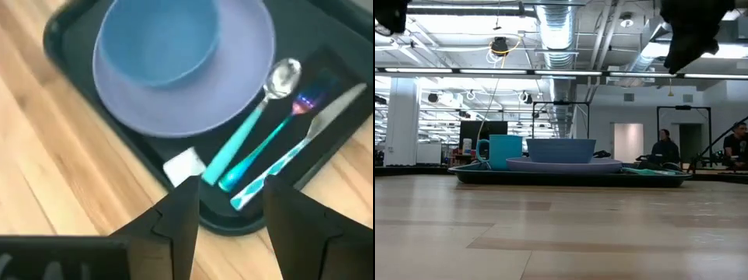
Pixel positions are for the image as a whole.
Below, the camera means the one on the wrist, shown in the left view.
Operator: After going 50 cm forward, am I still short of the blue fork at [263, 141]?
Robot: No
Operator: How far into the scene is the white patterned knife at [297, 146], counting from the camera?
Robot: Roughly 31.4 cm.
Operator: Along the direction of approach, how far does the teal-handled spoon at [245, 127] lie ahead of the tips?
Robot: About 21.5 cm.
Operator: which way to nudge the arm for the teal-handled spoon at [245, 127], left or right
Robot: I'm going with right.
Operator: Which side of the fingers is the white patterned knife at [297, 146] on, and how far over?
Robot: It comes to 10.1 cm right.
